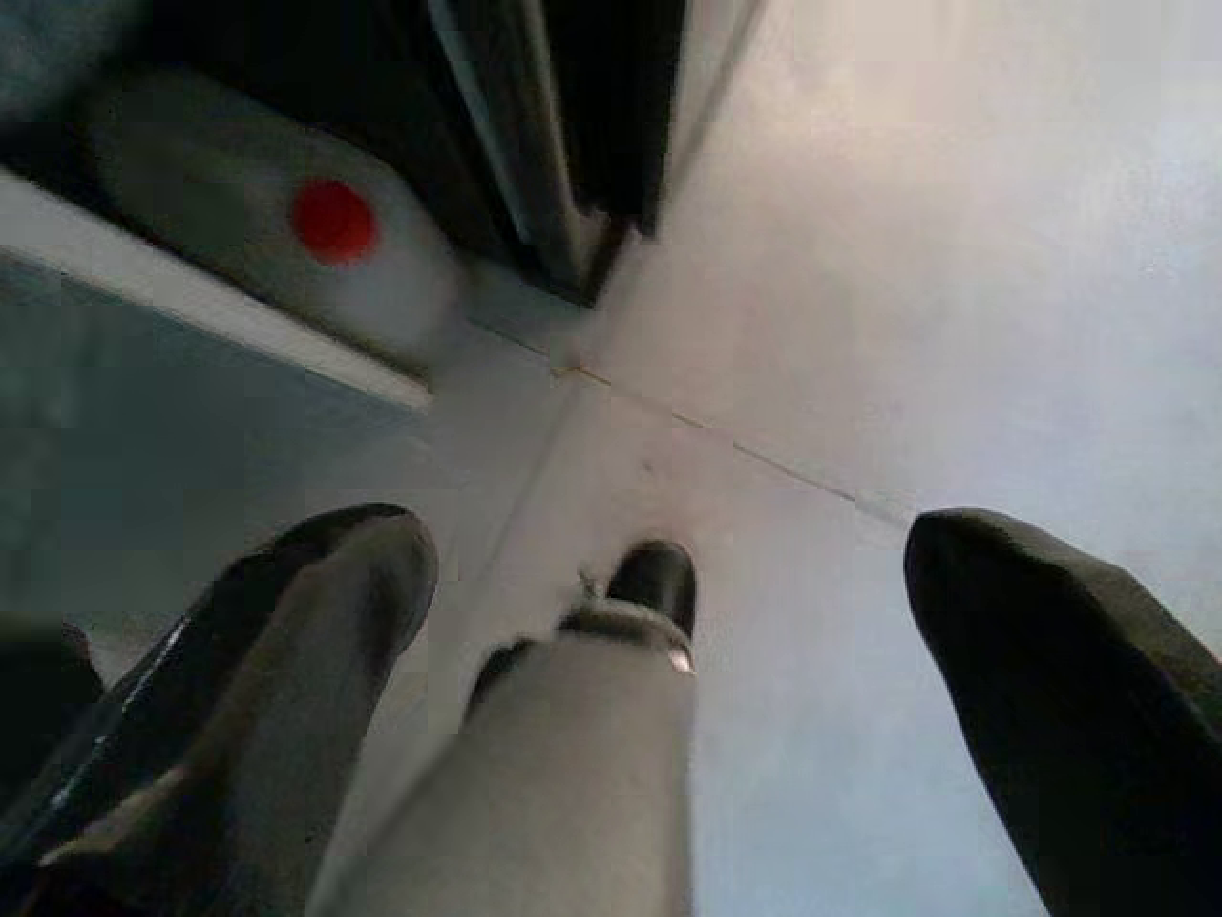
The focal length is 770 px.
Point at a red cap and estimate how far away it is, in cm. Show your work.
Pixel: (337, 218)
Edges: (305, 248), (358, 196)
Apparent size = √((358 − 305)² + (248 − 196)²) = 74 px
Real size ≈ 4.2 cm
Depth = focal length × real size / apparent size = 770 × 4.2 / 74 = 43.7 cm
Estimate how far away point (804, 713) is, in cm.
62.1
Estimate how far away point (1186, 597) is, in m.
0.615
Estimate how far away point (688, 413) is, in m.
0.635
